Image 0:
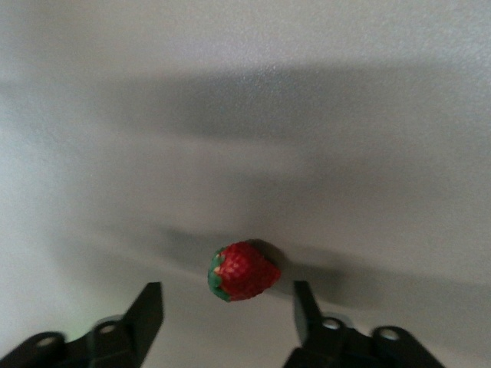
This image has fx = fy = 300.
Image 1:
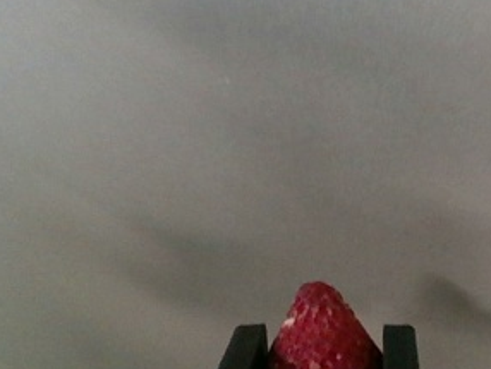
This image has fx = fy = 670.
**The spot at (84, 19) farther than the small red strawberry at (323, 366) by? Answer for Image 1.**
Approximately 8.8cm.

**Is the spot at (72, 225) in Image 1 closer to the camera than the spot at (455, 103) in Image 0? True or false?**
False.

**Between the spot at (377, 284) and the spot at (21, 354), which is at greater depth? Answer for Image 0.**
The spot at (377, 284).

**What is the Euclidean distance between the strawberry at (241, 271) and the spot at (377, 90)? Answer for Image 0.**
Approximately 10.1cm.

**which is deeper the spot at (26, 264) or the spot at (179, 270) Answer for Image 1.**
The spot at (26, 264).

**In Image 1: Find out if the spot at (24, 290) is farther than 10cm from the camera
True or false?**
True.

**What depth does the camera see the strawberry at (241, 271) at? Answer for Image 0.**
Approximately 14.6cm.

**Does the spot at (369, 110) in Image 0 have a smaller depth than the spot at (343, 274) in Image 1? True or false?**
True.

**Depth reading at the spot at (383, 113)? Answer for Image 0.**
Approximately 12.1cm.

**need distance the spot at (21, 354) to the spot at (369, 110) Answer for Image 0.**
Approximately 15.4cm.

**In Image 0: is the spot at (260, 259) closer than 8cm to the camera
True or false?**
False.

